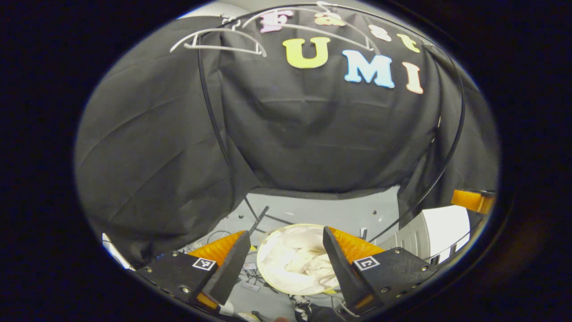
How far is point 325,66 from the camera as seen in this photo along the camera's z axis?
0.36 m

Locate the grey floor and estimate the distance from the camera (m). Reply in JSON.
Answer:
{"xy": [321, 210], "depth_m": 0.687}

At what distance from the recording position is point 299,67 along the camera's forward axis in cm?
37.7

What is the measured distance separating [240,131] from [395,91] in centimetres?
66.8

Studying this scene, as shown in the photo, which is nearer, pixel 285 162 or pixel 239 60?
pixel 239 60

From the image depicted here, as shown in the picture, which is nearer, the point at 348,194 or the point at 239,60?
the point at 239,60

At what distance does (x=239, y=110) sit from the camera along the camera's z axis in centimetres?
52.5

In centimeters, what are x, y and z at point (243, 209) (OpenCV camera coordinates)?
(-25.2, 31.4, 79.5)

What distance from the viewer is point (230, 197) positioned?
800 millimetres

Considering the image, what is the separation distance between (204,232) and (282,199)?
1.756 ft

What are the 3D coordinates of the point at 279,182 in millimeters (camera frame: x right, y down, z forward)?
(-35, 120, 766)

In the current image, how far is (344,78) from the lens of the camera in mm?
372

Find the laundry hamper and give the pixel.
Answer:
(264,273)

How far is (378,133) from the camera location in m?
0.48

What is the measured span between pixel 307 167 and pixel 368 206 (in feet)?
1.35

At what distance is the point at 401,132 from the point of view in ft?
1.46

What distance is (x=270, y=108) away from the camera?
501 millimetres

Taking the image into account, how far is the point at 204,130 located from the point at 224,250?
665mm
